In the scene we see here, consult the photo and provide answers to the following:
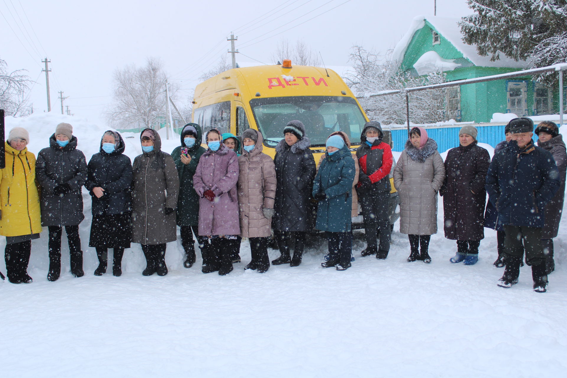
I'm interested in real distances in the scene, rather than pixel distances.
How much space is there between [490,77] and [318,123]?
445 cm

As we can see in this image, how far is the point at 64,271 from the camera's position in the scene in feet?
16.9

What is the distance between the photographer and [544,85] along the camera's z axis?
17.9 m

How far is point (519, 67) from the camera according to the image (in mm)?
19416

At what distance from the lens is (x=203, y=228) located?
16.5ft

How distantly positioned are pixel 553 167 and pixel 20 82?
53.0ft

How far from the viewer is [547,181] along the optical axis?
4058 mm

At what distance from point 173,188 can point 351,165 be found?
2097mm

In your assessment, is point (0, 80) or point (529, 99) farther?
point (529, 99)

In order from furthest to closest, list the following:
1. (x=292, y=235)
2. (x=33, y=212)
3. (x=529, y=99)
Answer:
(x=529, y=99) > (x=292, y=235) > (x=33, y=212)

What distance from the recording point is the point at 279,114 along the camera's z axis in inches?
249

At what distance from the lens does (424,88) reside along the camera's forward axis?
1026cm

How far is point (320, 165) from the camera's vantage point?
17.3 ft

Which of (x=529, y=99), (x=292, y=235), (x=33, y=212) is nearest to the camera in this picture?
(x=33, y=212)

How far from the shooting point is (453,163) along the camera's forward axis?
5.19 m

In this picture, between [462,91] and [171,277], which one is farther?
[462,91]

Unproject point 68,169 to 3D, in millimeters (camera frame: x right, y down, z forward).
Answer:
(-2411, -219, 4837)

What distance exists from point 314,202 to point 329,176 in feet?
1.53

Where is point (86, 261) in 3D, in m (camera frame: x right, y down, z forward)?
(-2.44, 0.89, 5.34)

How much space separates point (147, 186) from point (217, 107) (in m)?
2.92

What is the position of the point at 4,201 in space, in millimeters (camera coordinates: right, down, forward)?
(-2981, 130, 4614)

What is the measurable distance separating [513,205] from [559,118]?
477 centimetres

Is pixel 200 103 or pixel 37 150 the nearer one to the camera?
pixel 37 150
